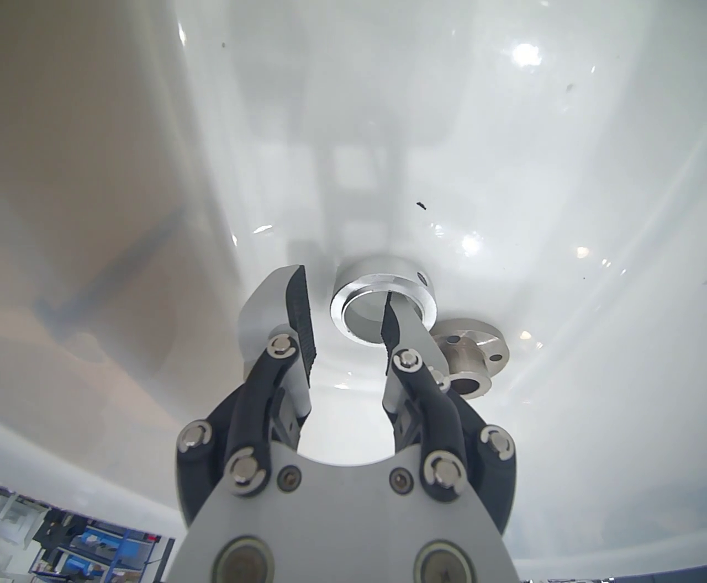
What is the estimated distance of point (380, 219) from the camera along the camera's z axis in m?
0.11

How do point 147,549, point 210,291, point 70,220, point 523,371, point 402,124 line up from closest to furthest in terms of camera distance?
point 70,220
point 402,124
point 210,291
point 523,371
point 147,549

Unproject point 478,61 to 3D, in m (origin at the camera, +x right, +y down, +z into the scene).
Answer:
(0.039, -0.067, 0.071)

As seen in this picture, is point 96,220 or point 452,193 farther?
point 452,193

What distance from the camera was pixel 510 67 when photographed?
0.07 m

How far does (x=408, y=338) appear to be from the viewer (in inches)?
3.88

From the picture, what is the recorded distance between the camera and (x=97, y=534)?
3293 millimetres

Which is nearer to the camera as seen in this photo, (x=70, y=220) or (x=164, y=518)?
(x=70, y=220)

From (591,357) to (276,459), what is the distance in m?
0.19

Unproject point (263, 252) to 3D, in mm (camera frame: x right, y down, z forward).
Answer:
(-38, -20, 123)

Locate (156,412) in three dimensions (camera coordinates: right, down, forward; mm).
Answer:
(-70, 43, 94)

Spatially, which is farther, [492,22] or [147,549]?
[147,549]

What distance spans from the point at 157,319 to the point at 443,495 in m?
0.10

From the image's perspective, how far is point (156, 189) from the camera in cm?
8.9

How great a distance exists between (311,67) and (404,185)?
0.05m

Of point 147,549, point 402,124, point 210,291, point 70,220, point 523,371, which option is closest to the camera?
point 70,220

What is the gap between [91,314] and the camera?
6.8 cm

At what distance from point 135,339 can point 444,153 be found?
120 millimetres

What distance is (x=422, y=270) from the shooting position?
0.396 feet

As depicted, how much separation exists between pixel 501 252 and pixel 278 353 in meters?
0.10

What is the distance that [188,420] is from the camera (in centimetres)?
11.4

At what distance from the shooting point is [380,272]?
0.371ft

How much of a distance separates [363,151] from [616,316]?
15.2cm
